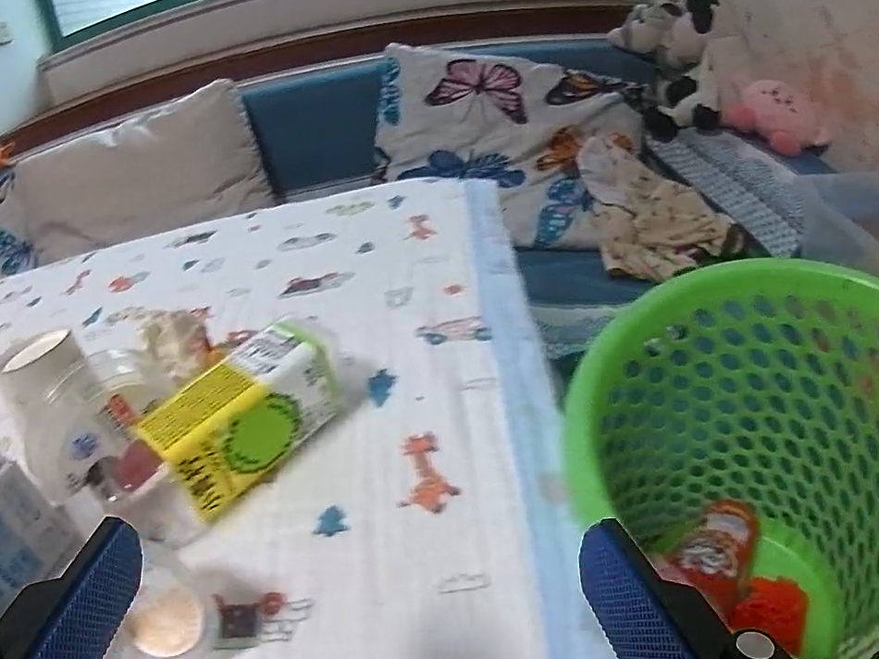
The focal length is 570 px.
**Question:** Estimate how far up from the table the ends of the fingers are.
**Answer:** I'd estimate 10.6 cm.

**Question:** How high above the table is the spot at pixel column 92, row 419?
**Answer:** It's 6.9 cm up.

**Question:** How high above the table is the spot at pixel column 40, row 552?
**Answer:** Its height is 2.3 cm.

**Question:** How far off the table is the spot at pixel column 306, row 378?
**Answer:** It's 4.0 cm up.

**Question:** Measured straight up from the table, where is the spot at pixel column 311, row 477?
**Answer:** Its height is 0.0 cm.

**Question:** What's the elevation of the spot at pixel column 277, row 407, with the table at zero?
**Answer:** It's 3.7 cm up.

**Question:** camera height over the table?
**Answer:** The camera is at 21.2 cm.

